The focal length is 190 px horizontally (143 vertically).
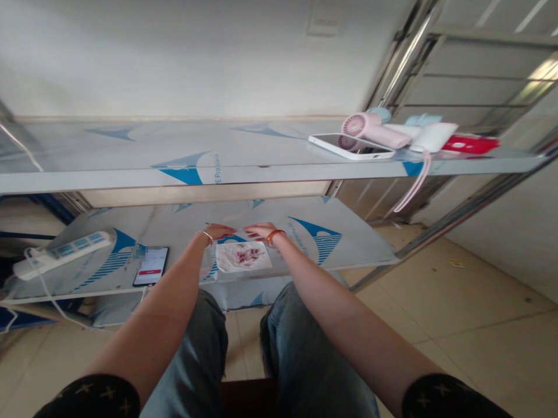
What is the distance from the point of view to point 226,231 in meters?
0.47

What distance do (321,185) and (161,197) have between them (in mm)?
808

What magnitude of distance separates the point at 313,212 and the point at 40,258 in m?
0.94

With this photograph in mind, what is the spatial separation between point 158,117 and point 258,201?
57.4 centimetres

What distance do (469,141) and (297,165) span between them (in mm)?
330

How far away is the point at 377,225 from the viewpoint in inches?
62.05

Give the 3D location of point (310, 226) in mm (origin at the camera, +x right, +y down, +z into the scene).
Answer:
(117, 94, 775)

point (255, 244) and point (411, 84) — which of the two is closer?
point (255, 244)

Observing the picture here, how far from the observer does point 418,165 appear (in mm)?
333

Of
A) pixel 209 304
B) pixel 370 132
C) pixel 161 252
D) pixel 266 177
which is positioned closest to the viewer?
pixel 266 177

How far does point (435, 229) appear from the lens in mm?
594

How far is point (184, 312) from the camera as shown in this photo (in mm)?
229

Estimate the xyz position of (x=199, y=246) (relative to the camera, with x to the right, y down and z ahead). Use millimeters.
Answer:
(-170, 105, 369)

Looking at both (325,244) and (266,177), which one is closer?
(266,177)

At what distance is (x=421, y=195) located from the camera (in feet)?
5.07

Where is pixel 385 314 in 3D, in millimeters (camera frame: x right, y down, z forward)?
(488, 660, 978)

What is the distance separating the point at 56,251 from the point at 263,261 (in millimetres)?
648

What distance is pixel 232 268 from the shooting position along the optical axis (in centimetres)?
56.1

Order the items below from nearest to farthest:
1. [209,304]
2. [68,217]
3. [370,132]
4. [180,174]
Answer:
[180,174]
[209,304]
[370,132]
[68,217]

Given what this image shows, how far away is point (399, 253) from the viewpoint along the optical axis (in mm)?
691

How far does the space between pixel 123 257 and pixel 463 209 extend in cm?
94.1

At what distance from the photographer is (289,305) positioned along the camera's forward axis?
12.89 inches
